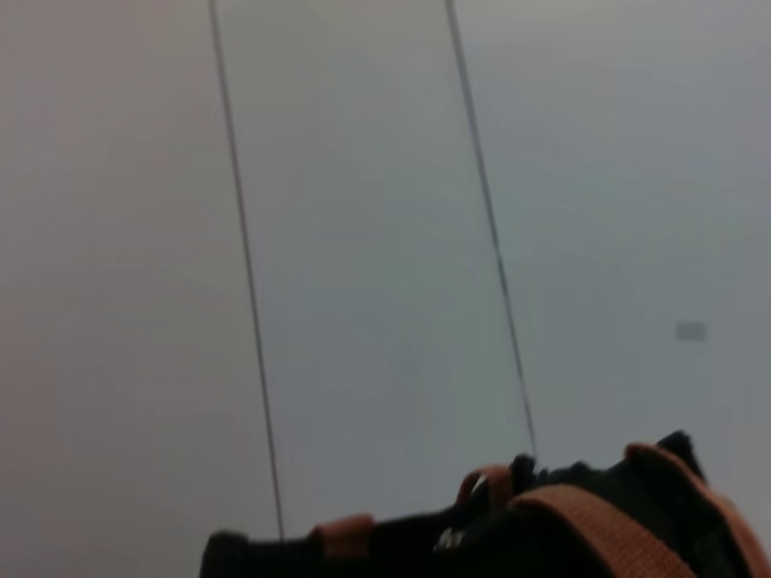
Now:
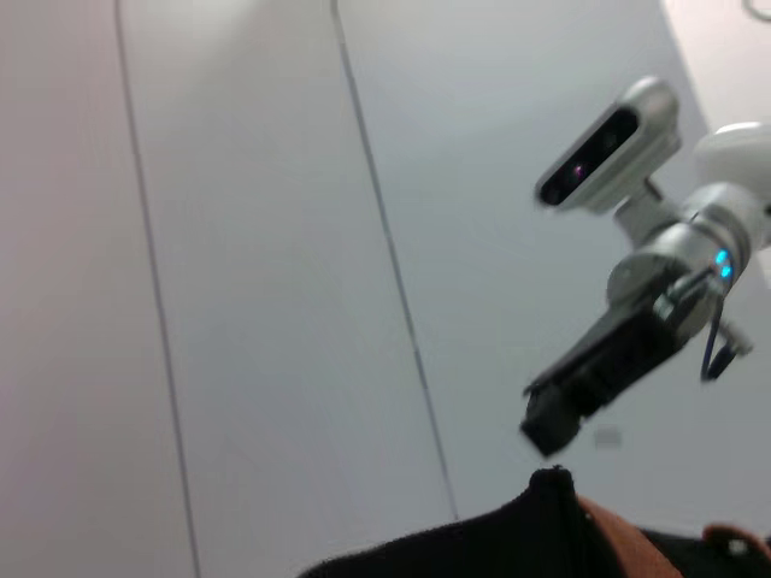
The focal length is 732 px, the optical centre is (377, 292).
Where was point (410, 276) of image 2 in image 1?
[488, 164]
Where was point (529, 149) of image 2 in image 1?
[629, 28]
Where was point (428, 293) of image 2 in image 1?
[506, 182]
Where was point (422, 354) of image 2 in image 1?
[495, 245]
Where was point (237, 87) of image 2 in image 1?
out of view
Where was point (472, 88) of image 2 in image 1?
out of view
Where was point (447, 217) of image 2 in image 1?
[533, 101]
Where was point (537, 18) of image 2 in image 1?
out of view
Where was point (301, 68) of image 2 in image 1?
out of view
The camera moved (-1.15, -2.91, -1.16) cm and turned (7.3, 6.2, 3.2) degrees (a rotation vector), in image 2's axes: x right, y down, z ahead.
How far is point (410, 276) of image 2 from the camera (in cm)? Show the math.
Match in image 1: (488, 164)
Lens distortion: small
Without the rotation = (488, 164) rotated by (-7.3, -6.2, -3.2) degrees = (402, 256)
Shift in y = 256 - 276 = -20 px
Pixels from centre = 256 - 292 = -36 px
Depth = (focal length · move down - pixels from centre · move ahead) / shift = (732 · (-2.91) - (-36) · (-1.16)) / (-20) = (-2130.12 - 41.76) / (-20) = -2171.88 / (-20) = 108.6 cm
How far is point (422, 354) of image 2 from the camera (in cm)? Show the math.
Match in image 1: (495, 245)
Lens distortion: small
Without the rotation = (495, 245) rotated by (-7.3, -6.2, -3.2) degrees = (415, 334)
Shift in y = 334 - 354 = -20 px
Pixels from centre = 334 - 292 = 42 px
Depth = (focal length · move down - pixels from centre · move ahead) / shift = (732 · (-2.91) - 42 · (-1.16)) / (-20) = (-2130.12 - (-48.72)) / (-20) = -2081.4 / (-20) = 104.1 cm
